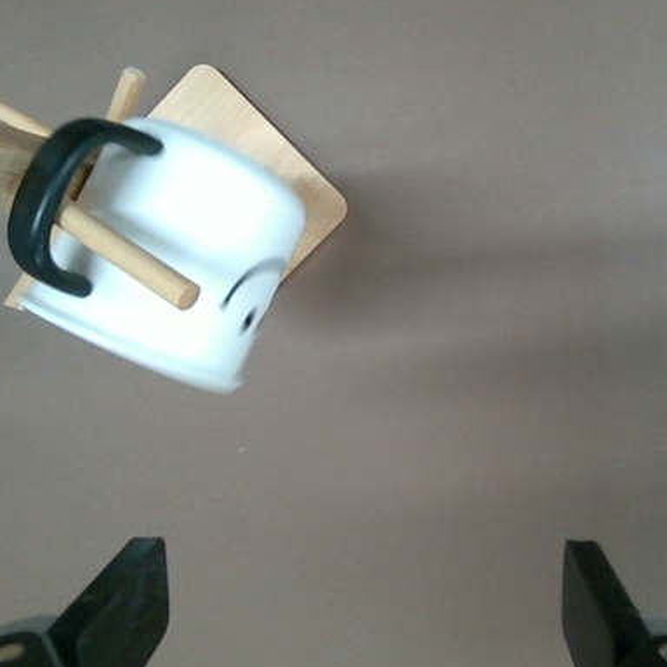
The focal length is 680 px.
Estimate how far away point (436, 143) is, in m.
0.535
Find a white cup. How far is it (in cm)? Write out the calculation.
Location: (200, 205)
Opposite edges: (104, 348), (192, 132)
Apparent size = √((192 − 104)² + (348 − 132)²) = 233 px
Real size ≈ 8.8 cm
Depth = focal length × real size / apparent size = 680 × 8.8 / 233 = 25.7 cm
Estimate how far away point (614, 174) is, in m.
0.542
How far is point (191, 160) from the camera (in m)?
0.253
